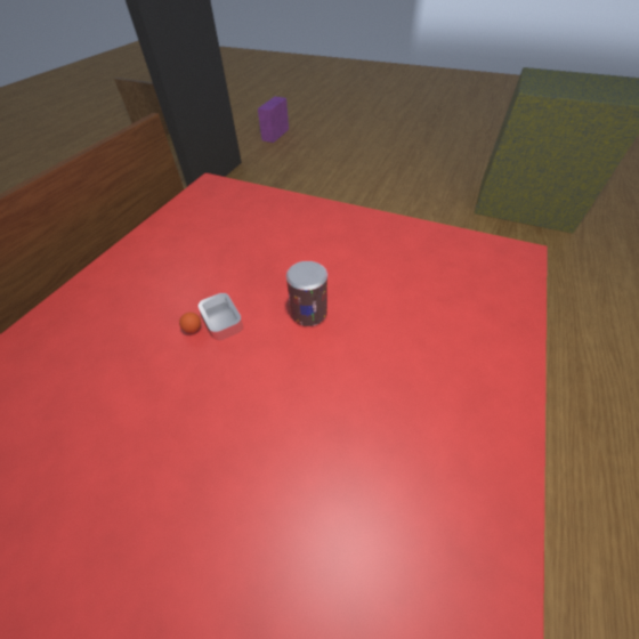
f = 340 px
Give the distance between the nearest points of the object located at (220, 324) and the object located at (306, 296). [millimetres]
95 mm

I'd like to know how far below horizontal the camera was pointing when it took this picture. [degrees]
50 degrees

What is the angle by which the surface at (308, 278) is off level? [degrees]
0 degrees

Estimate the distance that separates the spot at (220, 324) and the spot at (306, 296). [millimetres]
190 mm

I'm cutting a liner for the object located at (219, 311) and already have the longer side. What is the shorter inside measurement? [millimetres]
48 mm

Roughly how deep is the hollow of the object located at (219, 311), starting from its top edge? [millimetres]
21 mm

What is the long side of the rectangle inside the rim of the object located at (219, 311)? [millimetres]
79 mm

